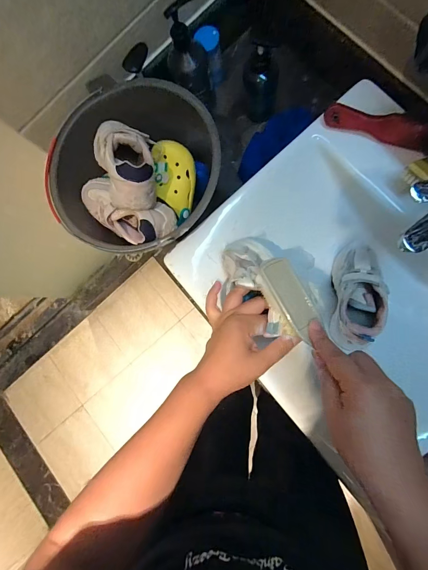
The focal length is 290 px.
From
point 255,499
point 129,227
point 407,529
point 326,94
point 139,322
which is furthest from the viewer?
point 139,322

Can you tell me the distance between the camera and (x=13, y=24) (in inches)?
14.81

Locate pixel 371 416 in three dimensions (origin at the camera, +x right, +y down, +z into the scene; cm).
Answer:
(13.9, 11.6, 25.9)

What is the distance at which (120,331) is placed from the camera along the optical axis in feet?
4.195

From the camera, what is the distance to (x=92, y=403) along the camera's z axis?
4.162 ft

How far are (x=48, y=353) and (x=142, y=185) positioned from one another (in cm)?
117.7

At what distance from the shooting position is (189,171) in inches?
19.63

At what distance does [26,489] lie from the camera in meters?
1.302

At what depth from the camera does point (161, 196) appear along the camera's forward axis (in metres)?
0.499

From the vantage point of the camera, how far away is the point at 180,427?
0.317 m

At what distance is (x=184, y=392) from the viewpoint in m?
0.340

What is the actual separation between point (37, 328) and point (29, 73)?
3.702ft

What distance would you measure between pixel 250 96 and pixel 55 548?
687mm

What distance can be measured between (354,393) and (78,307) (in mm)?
1209

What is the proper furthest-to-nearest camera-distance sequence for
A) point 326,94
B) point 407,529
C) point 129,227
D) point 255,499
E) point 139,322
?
1. point 139,322
2. point 326,94
3. point 129,227
4. point 255,499
5. point 407,529

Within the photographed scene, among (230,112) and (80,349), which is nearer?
(230,112)

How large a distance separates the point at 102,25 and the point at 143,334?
1.030 metres

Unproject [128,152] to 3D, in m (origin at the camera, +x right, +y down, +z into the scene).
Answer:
(-0.131, -0.204, 0.453)

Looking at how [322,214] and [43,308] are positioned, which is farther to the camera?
[43,308]

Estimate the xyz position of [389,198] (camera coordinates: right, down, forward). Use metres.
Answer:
(0.273, -0.134, 0.459)

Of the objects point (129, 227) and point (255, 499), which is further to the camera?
point (129, 227)

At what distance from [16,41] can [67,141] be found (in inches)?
5.00

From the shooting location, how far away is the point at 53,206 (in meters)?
0.467
